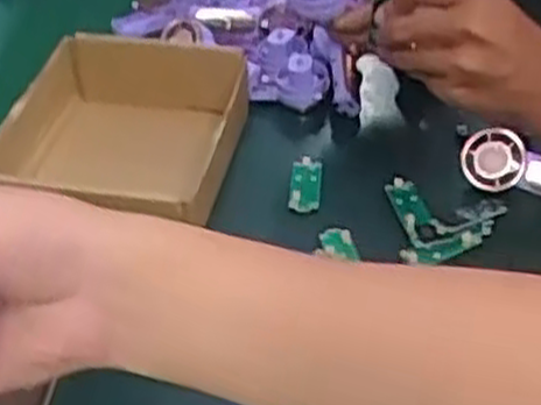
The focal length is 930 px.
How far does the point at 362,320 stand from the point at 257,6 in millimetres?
376

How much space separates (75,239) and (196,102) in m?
0.292

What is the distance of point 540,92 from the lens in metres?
0.552

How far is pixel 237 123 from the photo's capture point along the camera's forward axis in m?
0.617

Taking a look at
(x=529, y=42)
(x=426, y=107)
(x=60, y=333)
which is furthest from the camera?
(x=426, y=107)

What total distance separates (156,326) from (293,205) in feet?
0.718

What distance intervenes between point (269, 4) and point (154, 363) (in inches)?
15.05

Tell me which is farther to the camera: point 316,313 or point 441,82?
point 441,82

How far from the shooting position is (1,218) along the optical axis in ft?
1.179

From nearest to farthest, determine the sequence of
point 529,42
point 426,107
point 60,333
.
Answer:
point 60,333 → point 529,42 → point 426,107

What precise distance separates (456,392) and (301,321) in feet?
0.230

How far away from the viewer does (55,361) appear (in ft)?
1.250

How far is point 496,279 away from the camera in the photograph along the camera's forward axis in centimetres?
41.0

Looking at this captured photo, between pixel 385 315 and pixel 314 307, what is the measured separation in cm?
3.0

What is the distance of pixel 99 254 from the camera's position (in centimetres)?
37.7

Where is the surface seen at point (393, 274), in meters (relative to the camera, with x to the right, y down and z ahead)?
(0.053, 0.031, 0.404)

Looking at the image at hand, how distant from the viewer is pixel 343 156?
0.616 m

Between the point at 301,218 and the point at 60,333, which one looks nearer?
the point at 60,333

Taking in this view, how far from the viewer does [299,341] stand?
0.387 meters

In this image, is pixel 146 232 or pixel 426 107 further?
pixel 426 107

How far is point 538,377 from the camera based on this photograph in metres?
0.380

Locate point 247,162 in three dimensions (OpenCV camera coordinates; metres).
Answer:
(-0.015, -0.026, 0.613)

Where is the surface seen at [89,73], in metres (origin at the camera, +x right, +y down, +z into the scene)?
(-0.127, -0.090, 0.649)
